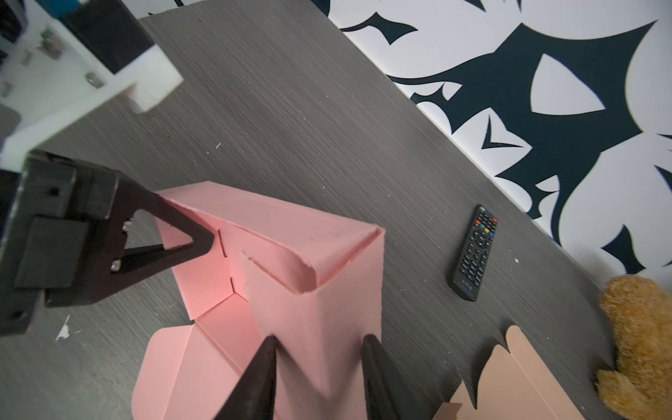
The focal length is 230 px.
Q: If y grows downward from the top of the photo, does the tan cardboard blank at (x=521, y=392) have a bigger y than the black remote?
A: yes
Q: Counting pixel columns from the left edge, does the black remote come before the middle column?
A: no
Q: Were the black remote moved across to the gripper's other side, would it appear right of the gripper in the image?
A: no
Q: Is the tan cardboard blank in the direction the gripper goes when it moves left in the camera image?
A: no
